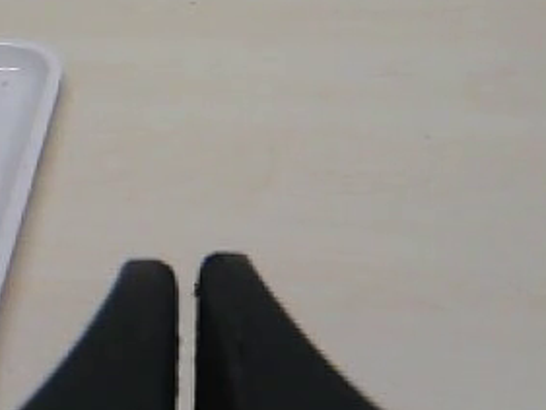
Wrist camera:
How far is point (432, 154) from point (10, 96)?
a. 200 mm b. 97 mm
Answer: a
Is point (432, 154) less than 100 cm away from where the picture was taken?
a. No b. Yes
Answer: b
